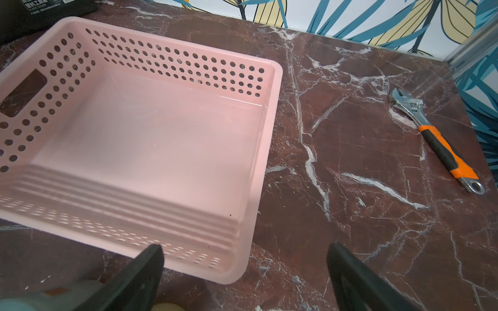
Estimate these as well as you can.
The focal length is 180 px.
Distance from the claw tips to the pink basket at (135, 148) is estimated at 9.9 inches.
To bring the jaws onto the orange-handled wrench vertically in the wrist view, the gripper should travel 0.6 inches up.
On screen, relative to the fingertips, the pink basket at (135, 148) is higher.
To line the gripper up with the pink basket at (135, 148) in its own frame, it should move 6.8 inches left and 1.1 inches down.
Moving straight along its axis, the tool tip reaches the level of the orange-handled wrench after 10.8 inches.
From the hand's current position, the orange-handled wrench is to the right.
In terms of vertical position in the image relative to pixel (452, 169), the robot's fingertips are further down.
